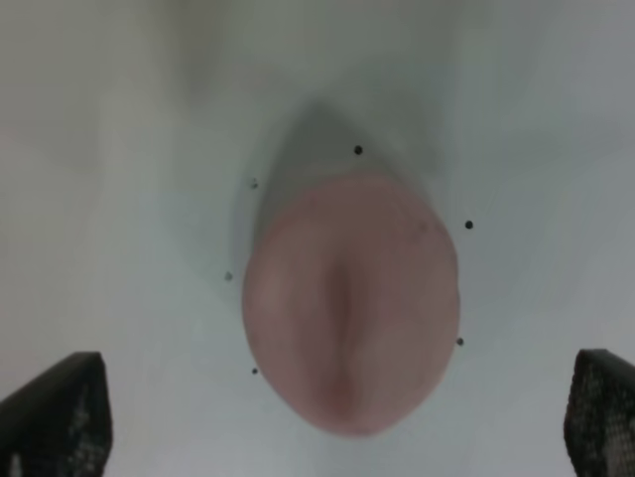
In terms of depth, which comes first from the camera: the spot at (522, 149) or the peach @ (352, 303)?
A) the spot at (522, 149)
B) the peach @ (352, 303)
B) the peach @ (352, 303)
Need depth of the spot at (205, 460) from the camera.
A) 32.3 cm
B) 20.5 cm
B) 20.5 cm
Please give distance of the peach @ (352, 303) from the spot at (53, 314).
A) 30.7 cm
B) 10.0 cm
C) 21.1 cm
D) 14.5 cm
B) 10.0 cm
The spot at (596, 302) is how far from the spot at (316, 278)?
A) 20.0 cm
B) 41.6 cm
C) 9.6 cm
C) 9.6 cm
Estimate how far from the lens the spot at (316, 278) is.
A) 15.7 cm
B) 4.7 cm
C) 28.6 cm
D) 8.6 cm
A) 15.7 cm
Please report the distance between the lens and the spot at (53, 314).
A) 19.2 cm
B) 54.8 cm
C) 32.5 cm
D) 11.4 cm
A) 19.2 cm
